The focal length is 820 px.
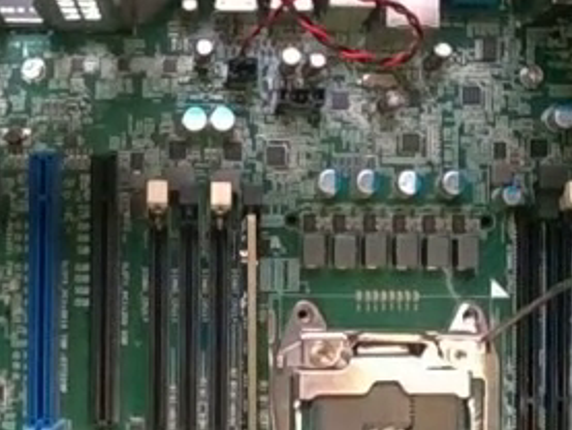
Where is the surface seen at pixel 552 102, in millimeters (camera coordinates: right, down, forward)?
(91, -38, 295)

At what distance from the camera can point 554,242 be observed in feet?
0.939

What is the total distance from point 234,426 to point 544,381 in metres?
0.107

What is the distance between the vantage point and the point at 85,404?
268 mm

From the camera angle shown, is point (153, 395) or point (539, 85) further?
point (539, 85)

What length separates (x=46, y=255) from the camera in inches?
10.33

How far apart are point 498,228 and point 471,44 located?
2.53 inches

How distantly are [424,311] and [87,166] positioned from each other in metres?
0.125

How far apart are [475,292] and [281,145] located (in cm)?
8.3

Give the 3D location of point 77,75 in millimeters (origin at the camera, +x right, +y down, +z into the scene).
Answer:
(-72, -48, 276)

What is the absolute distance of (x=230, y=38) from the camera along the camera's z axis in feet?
0.927

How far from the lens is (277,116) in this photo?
0.283 meters

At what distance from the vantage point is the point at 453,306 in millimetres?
285

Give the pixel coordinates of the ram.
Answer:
[250,375]

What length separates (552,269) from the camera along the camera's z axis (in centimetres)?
28.6

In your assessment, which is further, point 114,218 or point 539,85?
point 539,85

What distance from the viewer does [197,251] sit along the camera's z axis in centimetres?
27.4
